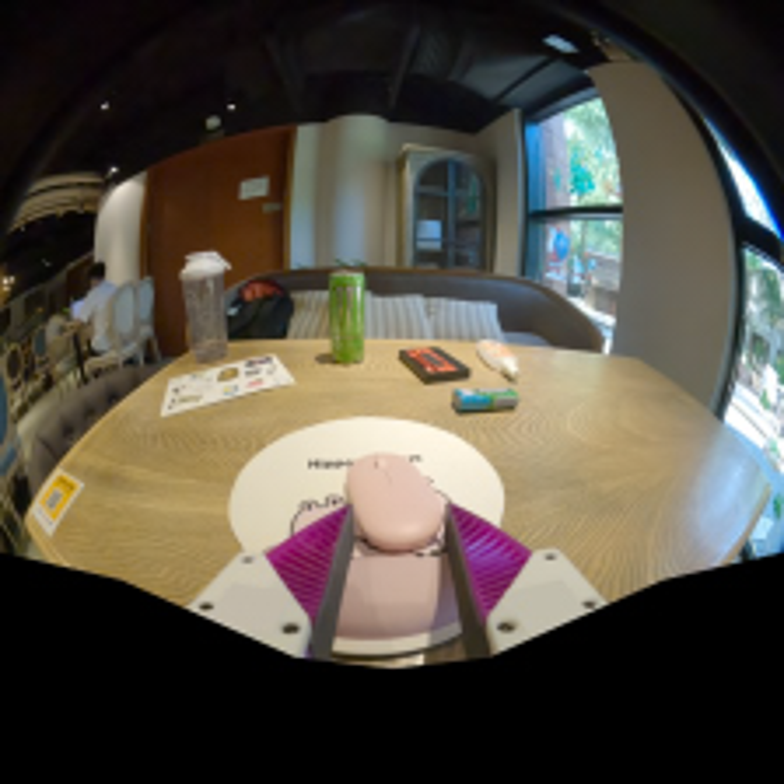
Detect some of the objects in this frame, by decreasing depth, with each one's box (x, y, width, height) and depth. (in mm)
white chair: [136, 276, 25, 88], 2185 mm
striped cushion: [287, 290, 42, 50], 1386 mm
black backpack: [228, 280, 66, 60], 1355 mm
striped cushion: [427, 298, 77, 45], 1316 mm
striped cushion: [364, 290, 70, 50], 1299 mm
clear plastic bottle: [476, 340, 42, 42], 507 mm
black red cassette box: [399, 346, 70, 39], 469 mm
green can: [329, 270, 35, 94], 458 mm
clear plastic bottle: [178, 252, 53, 112], 453 mm
white paper sheet: [161, 354, 133, 62], 434 mm
white round placemat: [228, 416, 276, 238], 255 mm

